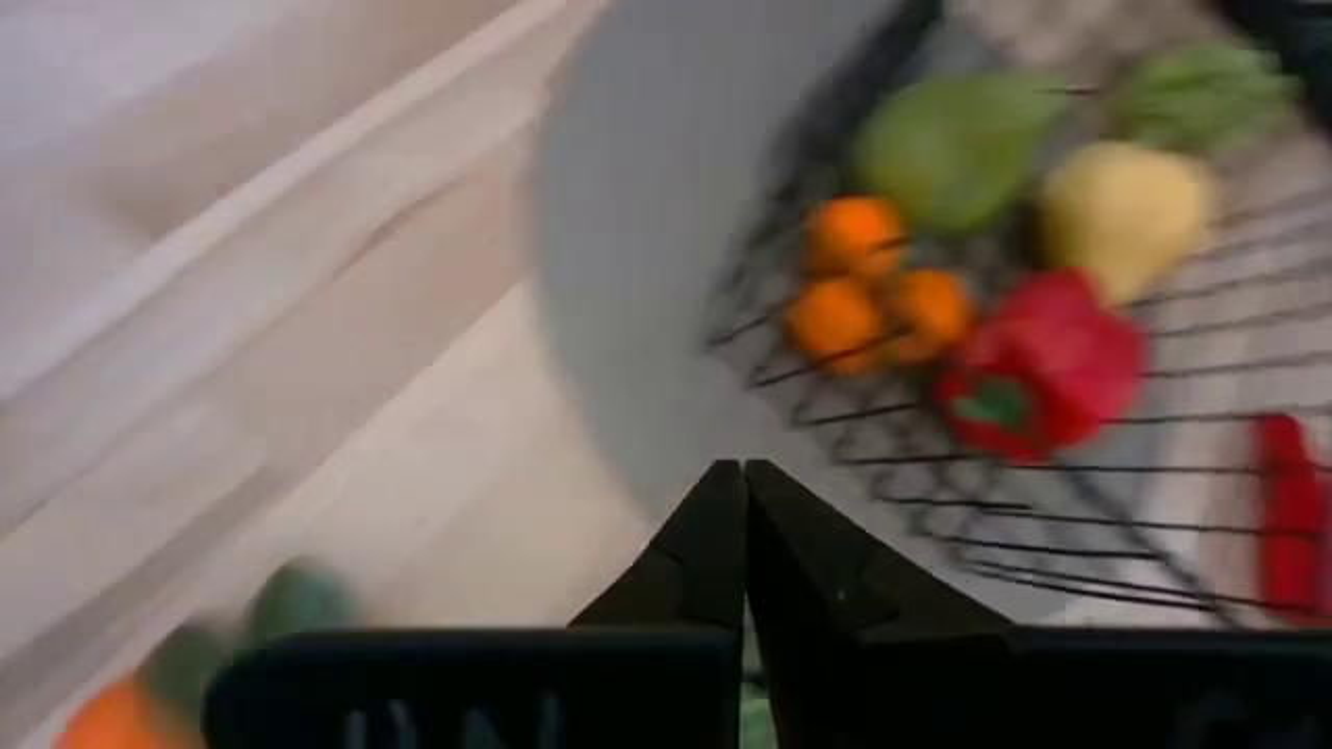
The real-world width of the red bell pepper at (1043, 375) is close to 86 millimeters.
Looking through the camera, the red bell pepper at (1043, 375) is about 279 millimeters away.
